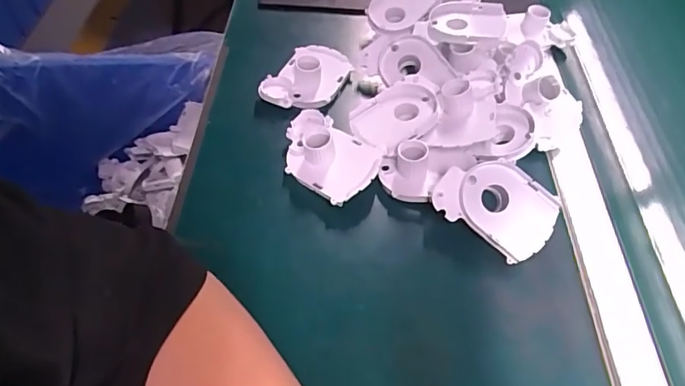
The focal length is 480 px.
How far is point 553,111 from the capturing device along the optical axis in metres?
0.445

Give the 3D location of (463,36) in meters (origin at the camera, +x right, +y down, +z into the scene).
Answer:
(0.128, -0.165, 0.509)

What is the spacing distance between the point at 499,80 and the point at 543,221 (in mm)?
143

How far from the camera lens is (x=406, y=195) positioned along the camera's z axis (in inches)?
16.76

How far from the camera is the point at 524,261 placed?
40.3cm

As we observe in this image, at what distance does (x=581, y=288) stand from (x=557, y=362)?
0.064 m

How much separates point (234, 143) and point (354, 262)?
0.172 meters

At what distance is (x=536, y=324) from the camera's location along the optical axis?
0.374m

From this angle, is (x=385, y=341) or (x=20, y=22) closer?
(x=385, y=341)

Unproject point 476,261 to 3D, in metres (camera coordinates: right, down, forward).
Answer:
(0.112, 0.057, 0.403)

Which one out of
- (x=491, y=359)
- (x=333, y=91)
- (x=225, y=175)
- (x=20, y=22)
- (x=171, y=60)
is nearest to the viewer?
(x=491, y=359)

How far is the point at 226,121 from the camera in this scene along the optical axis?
49.1cm

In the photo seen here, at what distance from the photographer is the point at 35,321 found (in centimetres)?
23.9

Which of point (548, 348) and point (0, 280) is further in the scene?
point (548, 348)

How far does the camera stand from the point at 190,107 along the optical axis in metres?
0.796

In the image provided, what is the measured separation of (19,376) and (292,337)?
179mm

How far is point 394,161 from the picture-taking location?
1.449 feet

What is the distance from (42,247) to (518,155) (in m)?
0.363

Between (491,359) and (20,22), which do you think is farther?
(20,22)

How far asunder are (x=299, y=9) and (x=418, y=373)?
0.441 meters

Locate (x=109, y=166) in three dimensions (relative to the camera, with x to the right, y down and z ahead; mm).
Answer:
(-406, -46, 839)

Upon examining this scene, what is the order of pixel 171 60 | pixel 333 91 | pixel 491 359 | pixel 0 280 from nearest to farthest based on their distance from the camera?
pixel 0 280 → pixel 491 359 → pixel 333 91 → pixel 171 60

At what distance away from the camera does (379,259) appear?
40.4cm
